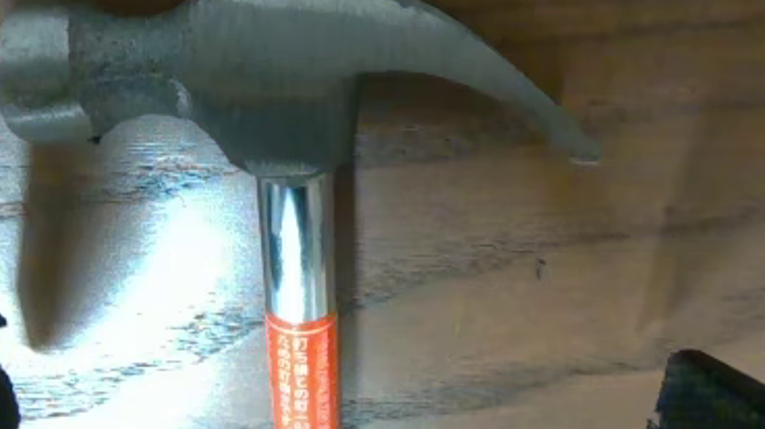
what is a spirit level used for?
it's used to check whether a surface is perfectly horizontal or vertical.
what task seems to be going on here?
the gripper seems to be lining up to pick up a hammer.
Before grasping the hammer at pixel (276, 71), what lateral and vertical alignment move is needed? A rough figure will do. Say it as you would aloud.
left five millimetres, then up fifty millimetres
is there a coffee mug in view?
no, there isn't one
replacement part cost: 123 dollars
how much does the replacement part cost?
the replacement part costs 123 dollars.
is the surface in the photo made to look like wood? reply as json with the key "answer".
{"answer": "yes"}
